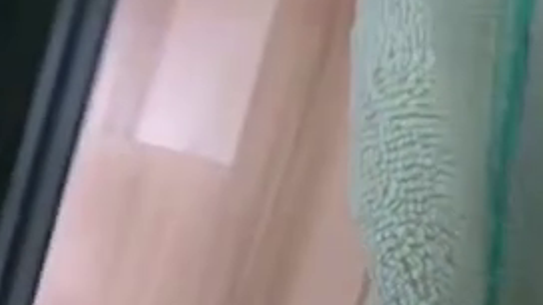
Range to point column 516, row 256? In cm, please. 11.6
Which one is more distant from the lens: point column 250, row 296 or point column 66, row 304? point column 66, row 304
Point column 116, row 196 closer than point column 462, row 280? Nope.
